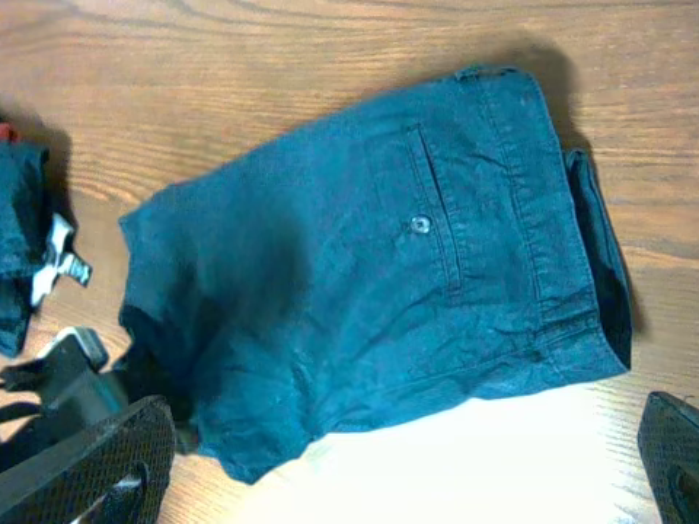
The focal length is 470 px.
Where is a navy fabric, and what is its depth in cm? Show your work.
Position in the image: (376, 275)
Edge pixels: (318, 121), (406, 420)
Size in the image = sqrt((406 - 318)^2 + (420 - 121)^2) = 312 px
Real size ≈ 26.7 cm
Distance from the camera = focal length * real size / size in the image = 470 * 26.7 / 312 = 40.2 cm
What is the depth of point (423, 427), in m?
0.411
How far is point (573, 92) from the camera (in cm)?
36.4
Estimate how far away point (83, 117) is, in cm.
61.2
